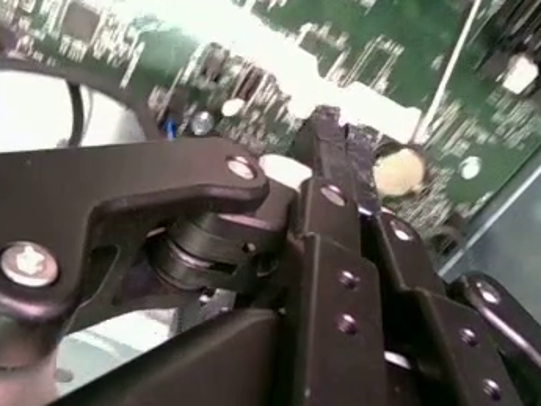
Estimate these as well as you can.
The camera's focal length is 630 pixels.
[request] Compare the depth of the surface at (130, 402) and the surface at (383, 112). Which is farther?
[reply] surface at (383, 112)
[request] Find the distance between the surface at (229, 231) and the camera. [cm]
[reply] 11.0
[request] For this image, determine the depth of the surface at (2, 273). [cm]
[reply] 6.8
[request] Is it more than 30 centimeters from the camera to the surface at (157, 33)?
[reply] no
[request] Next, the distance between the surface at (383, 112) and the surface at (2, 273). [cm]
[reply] 13.0
